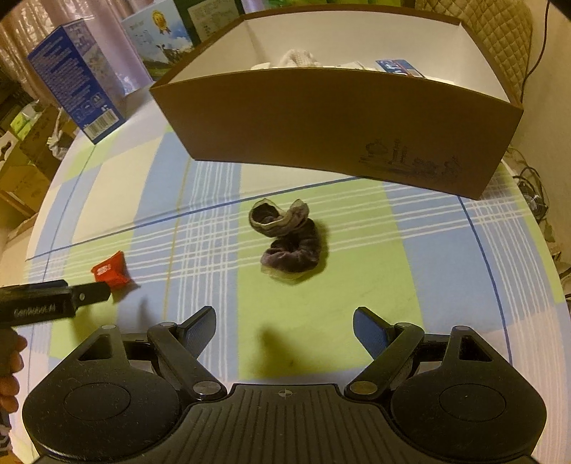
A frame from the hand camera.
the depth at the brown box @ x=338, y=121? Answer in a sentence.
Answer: The depth at the brown box @ x=338, y=121 is 21.3 cm.
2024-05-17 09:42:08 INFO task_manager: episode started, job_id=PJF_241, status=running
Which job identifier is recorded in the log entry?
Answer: PJF_241
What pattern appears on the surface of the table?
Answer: Coloured stripes
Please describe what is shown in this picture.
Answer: A black gripper is positioned above a table on which a crumpled dark brown item, a small orange-red object and a large brown box with a pale interior can be seen.
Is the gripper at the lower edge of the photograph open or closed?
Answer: Open
